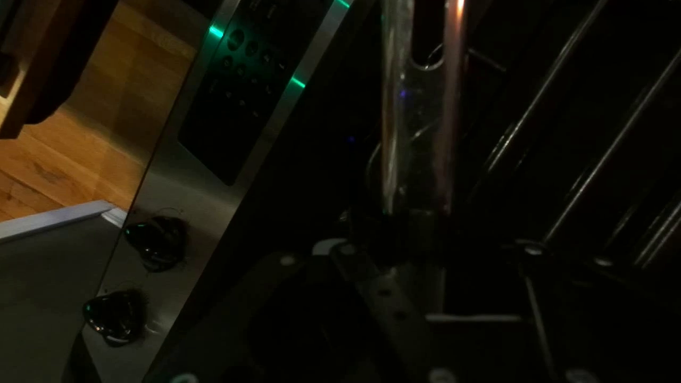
Would the surface at <652, 263> be farther from the viewpoint than the surface at <59, 330>? Reply YES or NO. NO
Would the surface at <63, 145> be farther from the viewpoint than the surface at <559, 39>? Reply YES or NO. YES
What's the distance from my viewpoint to the surface at <257, 143>? Measure in inches. Digits only. 11.5
The surface at <258, 167> is how far from the camera? Measure in inches. Digits only. 11.3
I'd like the distance from the camera to the surface at <213, 180>. Measure in inches. Digits only. 12.2
Say how far the surface at <258, 167> is from the surface at <213, 180>. Measure in inches. Digits only. 1.9
Can you estimate how far the surface at <257, 143> is from the surface at <652, 263>? Measure in inches. Digits only. 11.0
